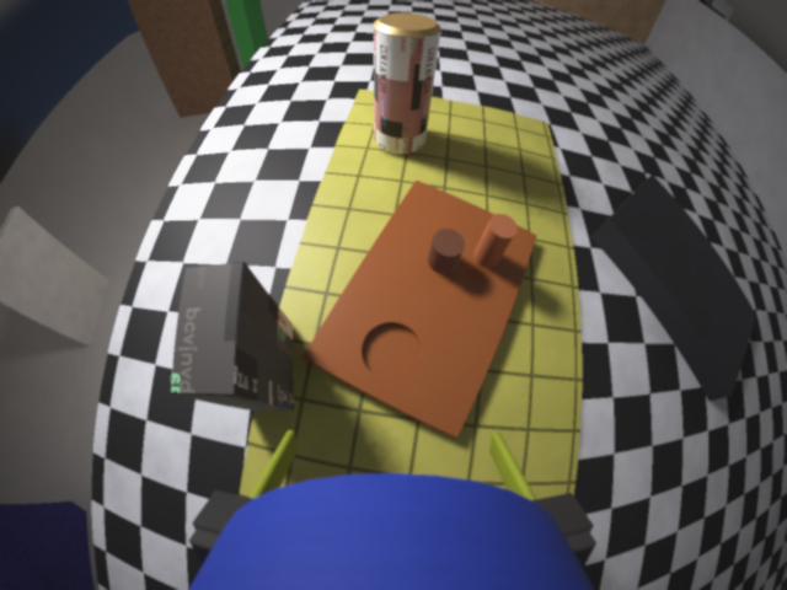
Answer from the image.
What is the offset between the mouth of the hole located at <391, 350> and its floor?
~0.6 cm
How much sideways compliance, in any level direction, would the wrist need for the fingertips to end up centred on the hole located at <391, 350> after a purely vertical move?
~5.9 cm
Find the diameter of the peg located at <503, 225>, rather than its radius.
~2.0 cm
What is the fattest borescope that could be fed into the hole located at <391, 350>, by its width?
~4.1 cm
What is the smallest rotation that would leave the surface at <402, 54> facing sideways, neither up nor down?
~0°
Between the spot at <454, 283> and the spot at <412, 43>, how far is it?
~18.6 cm
